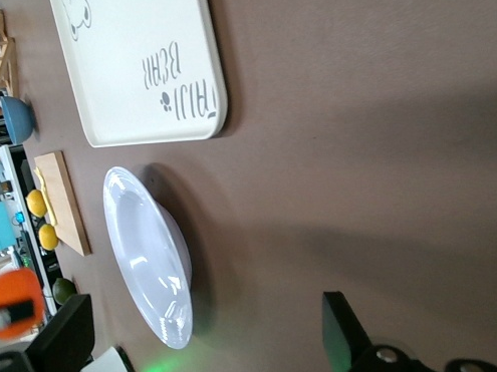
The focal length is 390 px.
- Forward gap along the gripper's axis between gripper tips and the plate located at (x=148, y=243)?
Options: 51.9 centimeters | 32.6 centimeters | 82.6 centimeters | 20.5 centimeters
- 32.6 centimeters
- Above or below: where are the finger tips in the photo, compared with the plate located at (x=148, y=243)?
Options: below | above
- below
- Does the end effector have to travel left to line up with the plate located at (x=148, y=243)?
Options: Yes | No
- Yes
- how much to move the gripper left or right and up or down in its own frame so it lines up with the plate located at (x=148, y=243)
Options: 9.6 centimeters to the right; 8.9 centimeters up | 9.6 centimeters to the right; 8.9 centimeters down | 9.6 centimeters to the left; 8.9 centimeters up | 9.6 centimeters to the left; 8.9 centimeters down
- 9.6 centimeters to the left; 8.9 centimeters down
